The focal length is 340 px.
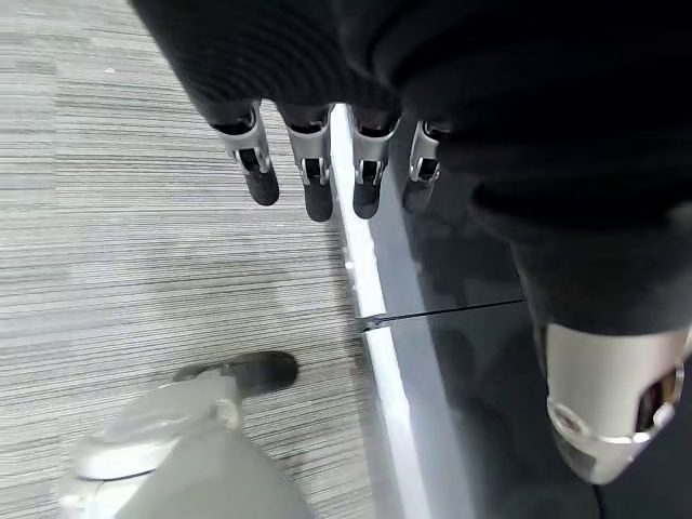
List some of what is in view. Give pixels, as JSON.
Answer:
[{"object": "floor", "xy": [129, 270]}]

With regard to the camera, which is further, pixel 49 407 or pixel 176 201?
pixel 176 201

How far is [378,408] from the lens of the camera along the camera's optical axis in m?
0.458

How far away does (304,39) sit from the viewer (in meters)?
0.060

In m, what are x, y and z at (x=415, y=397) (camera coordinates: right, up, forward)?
(0.085, -0.161, 0.462)

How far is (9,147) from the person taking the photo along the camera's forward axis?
507 mm

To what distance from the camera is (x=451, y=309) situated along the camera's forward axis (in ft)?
1.700

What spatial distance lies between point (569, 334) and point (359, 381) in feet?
1.784

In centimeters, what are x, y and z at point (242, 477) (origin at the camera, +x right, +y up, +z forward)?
(-5.3, -9.4, 16.1)

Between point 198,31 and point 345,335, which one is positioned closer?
point 198,31

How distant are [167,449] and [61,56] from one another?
0.694 meters

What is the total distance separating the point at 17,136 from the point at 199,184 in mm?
265

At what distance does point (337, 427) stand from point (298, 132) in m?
0.515

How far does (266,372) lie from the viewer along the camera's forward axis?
53.2 cm

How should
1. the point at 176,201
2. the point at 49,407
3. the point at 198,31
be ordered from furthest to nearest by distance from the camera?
the point at 176,201 → the point at 49,407 → the point at 198,31

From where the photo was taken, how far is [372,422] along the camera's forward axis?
57.2 centimetres

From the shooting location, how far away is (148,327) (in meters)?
0.512

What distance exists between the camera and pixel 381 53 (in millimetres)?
55
